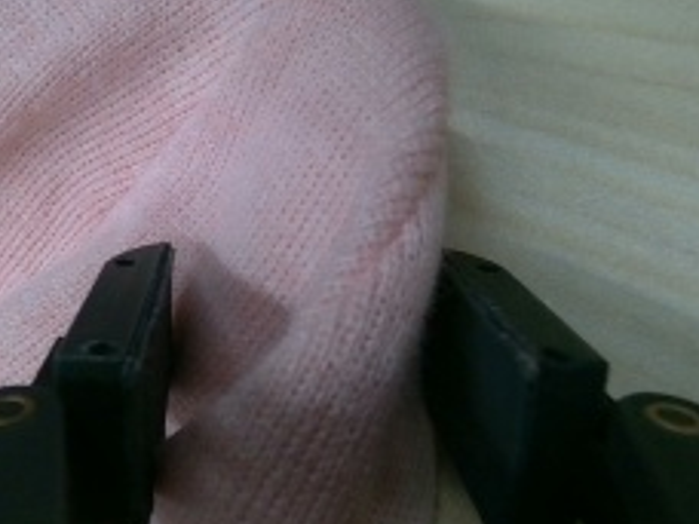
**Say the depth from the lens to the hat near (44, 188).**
Around 4.1 inches.

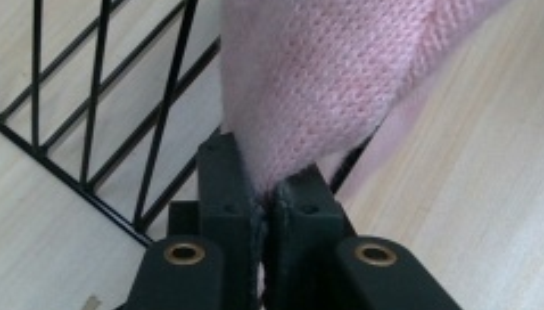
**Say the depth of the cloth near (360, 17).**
Around 3.5 inches.

